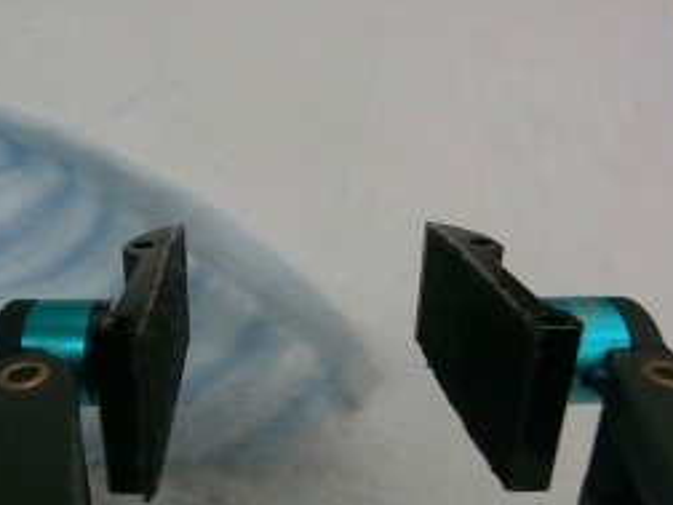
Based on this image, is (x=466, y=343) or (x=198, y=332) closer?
(x=466, y=343)

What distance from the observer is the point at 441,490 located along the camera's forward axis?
14.2 cm

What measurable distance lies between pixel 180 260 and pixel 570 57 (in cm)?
19.8

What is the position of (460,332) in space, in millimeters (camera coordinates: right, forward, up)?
(19, 95, -13)

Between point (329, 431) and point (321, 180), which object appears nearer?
point (329, 431)

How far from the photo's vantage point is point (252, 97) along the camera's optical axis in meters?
0.20

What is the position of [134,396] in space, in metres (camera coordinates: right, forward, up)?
(-0.025, 0.068, -0.018)

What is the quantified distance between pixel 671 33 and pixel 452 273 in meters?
0.22

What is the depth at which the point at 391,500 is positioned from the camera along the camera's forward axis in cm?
13.8

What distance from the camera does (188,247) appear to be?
159mm

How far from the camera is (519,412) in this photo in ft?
0.26

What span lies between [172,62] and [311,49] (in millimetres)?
51

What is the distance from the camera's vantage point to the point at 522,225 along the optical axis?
0.19m

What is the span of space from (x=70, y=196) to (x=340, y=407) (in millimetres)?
96

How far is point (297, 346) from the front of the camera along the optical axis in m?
0.15

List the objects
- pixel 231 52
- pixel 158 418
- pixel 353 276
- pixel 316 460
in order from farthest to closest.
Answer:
pixel 231 52
pixel 353 276
pixel 316 460
pixel 158 418

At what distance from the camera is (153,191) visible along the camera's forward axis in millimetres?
166

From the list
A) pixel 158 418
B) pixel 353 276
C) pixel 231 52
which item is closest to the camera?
pixel 158 418

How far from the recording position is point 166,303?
83mm

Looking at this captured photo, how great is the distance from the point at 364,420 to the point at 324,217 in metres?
0.06

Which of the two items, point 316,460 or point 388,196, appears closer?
point 316,460

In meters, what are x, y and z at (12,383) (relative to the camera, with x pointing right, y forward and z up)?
(-0.036, 0.060, -0.015)
